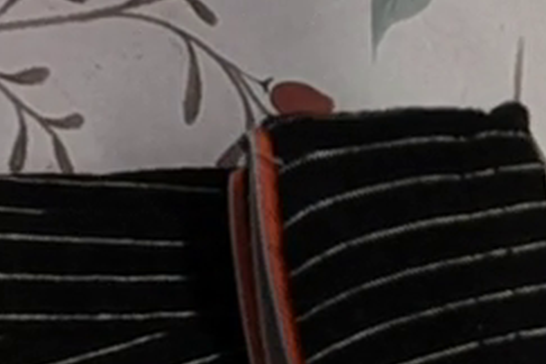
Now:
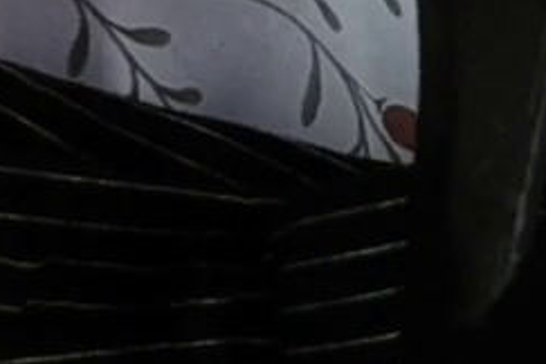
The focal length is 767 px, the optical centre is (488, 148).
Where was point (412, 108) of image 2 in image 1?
[301, 80]
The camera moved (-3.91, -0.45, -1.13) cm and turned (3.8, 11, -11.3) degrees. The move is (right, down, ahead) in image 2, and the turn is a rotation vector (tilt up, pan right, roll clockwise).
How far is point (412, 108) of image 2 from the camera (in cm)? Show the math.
In image 1: (301, 80)
Lens distortion: small
Without the rotation = (301, 80) rotated by (-3.8, -11, 11.3) degrees = (151, 75)
Shift in x = 151 - 412 = -261 px
Pixels from centre = 151 - 488 = -337 px
Depth = (focal length · move right - pixels from centre · move ahead) / shift = (767 · (-3.91) - (-337) · (-1.13)) / (-261) = (-2998.97 - 380.81) / (-261) = -3379.78 / (-261) = 12.9 cm
